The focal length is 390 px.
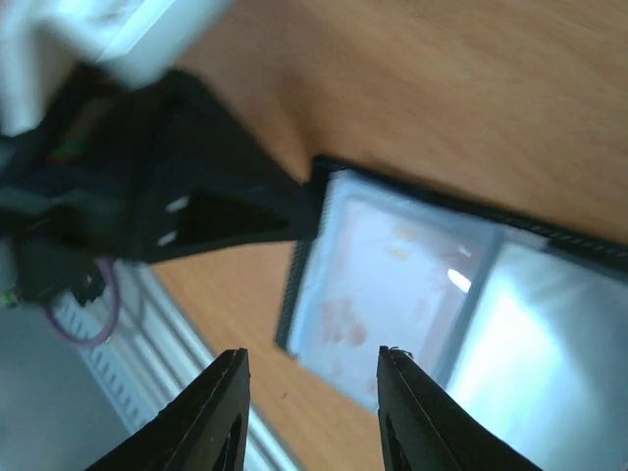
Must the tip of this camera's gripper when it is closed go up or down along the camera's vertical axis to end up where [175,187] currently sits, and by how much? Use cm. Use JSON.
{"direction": "up", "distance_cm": 4.8}

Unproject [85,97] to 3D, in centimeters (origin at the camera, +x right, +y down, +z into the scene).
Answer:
(-6.6, -4.0, 11.2)

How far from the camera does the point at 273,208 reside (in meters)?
0.15

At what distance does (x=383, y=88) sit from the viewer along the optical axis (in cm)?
15.4

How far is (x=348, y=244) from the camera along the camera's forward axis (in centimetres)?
16.0

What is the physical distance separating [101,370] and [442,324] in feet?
0.95

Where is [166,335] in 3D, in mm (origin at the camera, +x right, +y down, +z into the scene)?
(-98, 69, 260)

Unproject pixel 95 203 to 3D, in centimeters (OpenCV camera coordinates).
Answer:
(-5.6, -0.8, 10.0)

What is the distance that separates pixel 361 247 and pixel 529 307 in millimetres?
63

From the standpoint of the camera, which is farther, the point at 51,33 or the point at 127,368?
the point at 127,368

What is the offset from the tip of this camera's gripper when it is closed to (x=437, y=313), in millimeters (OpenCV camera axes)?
(47, -3, 50)

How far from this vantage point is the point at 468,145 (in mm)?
140

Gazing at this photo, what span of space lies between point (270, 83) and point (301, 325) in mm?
117

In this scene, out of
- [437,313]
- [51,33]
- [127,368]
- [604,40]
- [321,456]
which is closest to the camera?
[51,33]

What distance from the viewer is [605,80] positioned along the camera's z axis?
0.12 meters

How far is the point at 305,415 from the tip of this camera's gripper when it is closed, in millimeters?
126

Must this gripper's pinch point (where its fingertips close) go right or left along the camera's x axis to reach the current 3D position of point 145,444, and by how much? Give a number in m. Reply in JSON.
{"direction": "left", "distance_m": 0.025}

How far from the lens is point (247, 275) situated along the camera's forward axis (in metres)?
0.21

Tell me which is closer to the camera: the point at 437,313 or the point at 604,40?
the point at 604,40

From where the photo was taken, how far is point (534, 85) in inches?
4.97

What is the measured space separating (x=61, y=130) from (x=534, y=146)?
5.70 inches

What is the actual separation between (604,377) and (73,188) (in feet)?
0.55

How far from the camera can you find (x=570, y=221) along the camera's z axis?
12.7cm

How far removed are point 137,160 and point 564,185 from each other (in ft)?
0.44

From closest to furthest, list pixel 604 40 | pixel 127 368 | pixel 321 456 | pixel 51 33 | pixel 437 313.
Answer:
1. pixel 51 33
2. pixel 604 40
3. pixel 437 313
4. pixel 321 456
5. pixel 127 368

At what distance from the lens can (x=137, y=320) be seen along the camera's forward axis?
27.6cm

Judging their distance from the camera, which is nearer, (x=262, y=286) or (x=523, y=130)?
(x=523, y=130)
